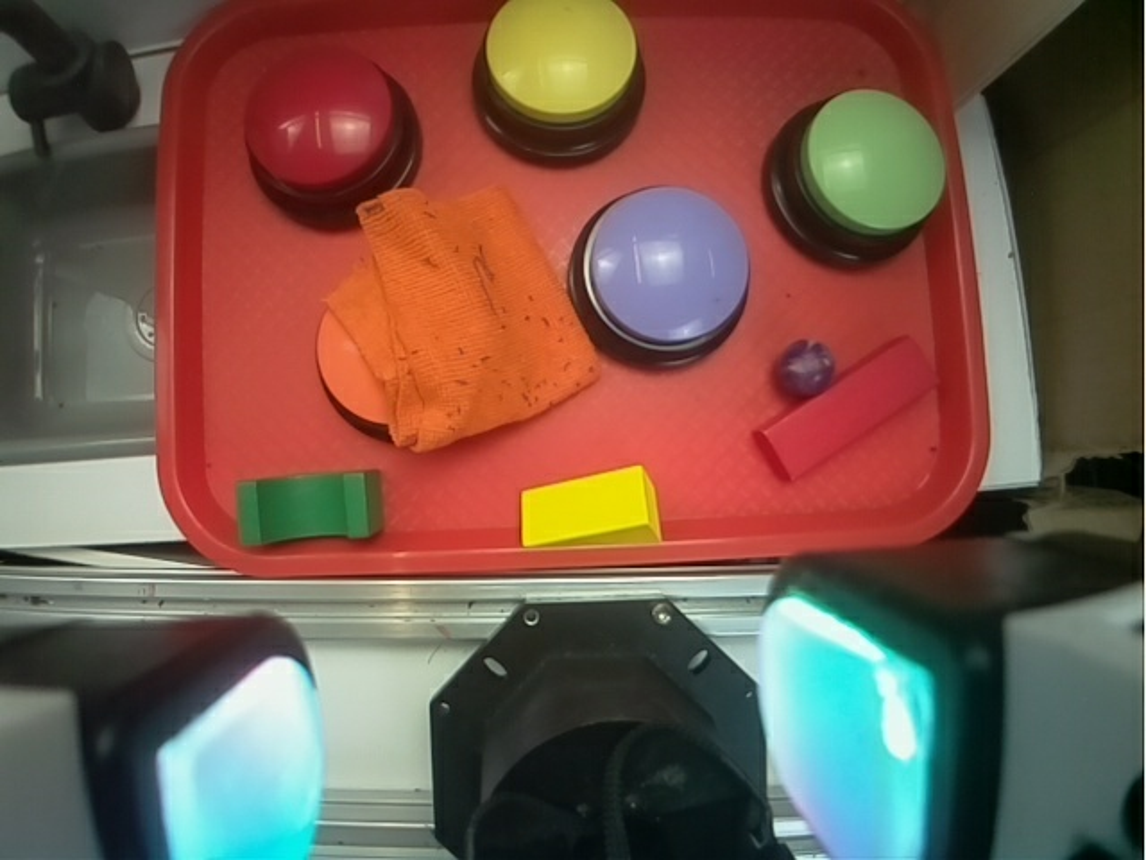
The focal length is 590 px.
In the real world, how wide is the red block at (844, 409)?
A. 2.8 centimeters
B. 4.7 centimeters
A.

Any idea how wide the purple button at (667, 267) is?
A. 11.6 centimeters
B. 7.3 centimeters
B.

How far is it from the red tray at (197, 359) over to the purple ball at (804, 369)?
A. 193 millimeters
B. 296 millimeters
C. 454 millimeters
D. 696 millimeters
B.

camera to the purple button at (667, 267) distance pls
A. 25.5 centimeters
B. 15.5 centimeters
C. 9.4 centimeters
A.

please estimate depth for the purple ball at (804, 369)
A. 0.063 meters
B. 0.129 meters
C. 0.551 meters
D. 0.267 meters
D.

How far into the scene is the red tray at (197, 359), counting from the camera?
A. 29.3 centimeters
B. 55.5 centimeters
A.

